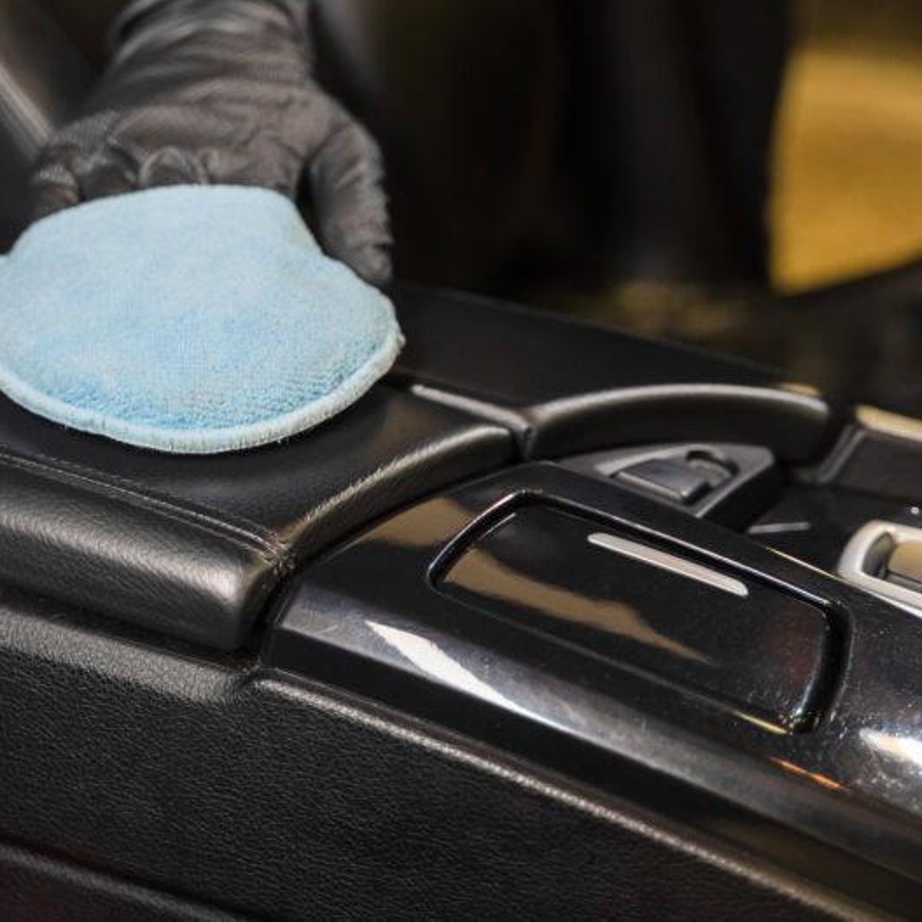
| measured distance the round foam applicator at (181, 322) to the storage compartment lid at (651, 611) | 5.9 inches |
